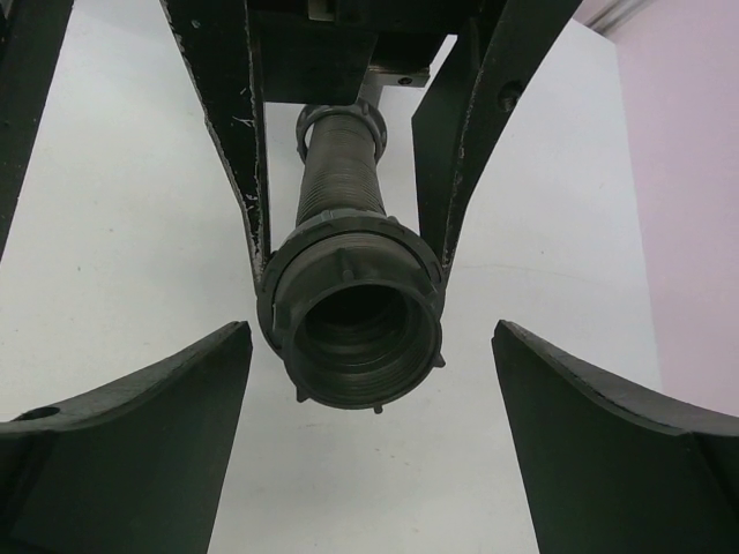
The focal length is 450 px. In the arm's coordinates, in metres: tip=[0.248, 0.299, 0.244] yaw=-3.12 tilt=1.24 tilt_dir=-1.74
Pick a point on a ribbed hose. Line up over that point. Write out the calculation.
Ribbed hose: at (340, 176)
Going straight down, the gripper lands at: (348, 338)
Error right in the image ≈ 0.002 m
Error up in the image ≈ 0.075 m
Image right, in the arm's axes = (cos(yaw), sin(yaw)) = (cos(-3.12), sin(-3.12)) = (-1.000, -0.022)
Image up, in the arm's axes = (-sin(yaw), cos(yaw)) = (0.022, -1.000)
Move = error right × image right + error up × image up = 0.002 × (-1.000, -0.022) + 0.075 × (0.022, -1.000) = (0.000, -0.075) m
Target = tip + move = (0.248, 0.299) + (0.000, -0.075) = (0.248, 0.224) m
Length of the move = √(0.000² + (-0.075)²) = 0.075 m
Lined up already (within 0.02 m)? 0.075 ≥ 0.02, so no
